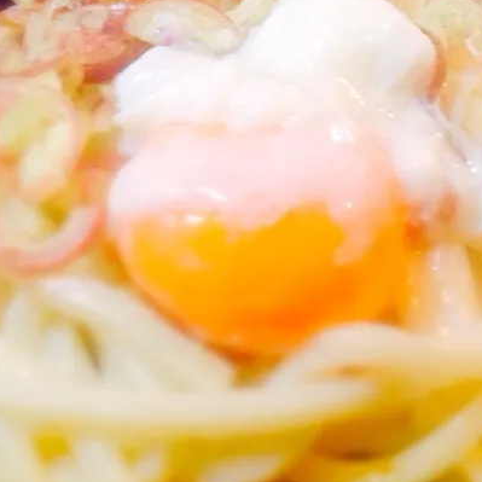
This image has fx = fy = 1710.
1. For the log: distance between the spot at pixel (326, 219) and the raw egg yolk at (269, 248) (millimeters)?
About 9 millimetres, straight-line.
2. For the log: distance between the spot at pixel (47, 329) and the spot at pixel (197, 435) (millimeters)?
About 31 millimetres, straight-line.
3. At what distance from the camera does the raw egg yolk at (269, 248) appear (millimeters)?
That's 240 millimetres.
